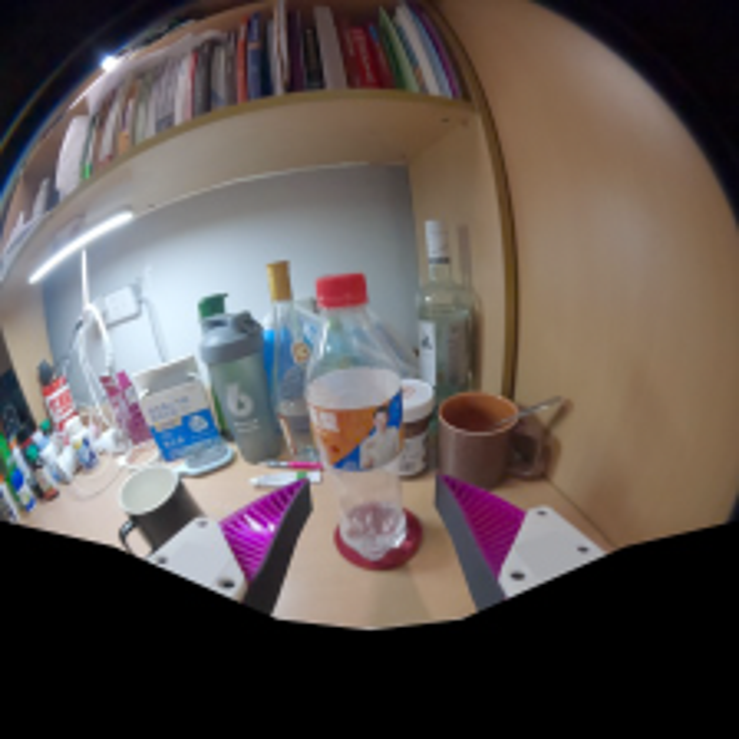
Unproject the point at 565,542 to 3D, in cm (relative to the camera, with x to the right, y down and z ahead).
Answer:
(6.4, 5.7, 6.4)

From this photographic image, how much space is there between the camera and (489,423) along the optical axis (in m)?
0.373

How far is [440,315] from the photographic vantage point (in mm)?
373

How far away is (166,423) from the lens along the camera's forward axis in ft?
1.282

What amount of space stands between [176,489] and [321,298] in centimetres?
24.2

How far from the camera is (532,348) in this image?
31.5cm

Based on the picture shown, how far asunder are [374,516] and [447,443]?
14.0 cm

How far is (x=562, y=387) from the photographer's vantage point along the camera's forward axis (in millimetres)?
275

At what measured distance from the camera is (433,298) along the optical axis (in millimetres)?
376

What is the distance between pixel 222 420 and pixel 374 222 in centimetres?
52.7

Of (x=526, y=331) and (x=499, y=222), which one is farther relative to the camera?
(x=526, y=331)

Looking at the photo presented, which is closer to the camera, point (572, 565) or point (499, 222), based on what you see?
point (572, 565)

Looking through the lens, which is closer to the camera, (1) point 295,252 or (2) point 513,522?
(2) point 513,522

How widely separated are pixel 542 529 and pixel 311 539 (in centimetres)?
27.0

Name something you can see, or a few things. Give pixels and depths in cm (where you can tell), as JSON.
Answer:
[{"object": "dark mug", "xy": [153, 503], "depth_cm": 19.6}, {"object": "wooden desk", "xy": [364, 585], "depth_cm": 21.6}, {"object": "clear plastic bottle", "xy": [348, 381]}, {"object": "tall clear bottle", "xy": [443, 318]}, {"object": "brown mug", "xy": [480, 433]}, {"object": "bookshelf", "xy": [232, 100]}]

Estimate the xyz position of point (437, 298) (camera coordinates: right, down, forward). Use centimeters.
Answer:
(8.9, -9.4, 37.5)

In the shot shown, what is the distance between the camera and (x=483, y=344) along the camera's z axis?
39.0cm

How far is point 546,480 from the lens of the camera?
30.8 centimetres
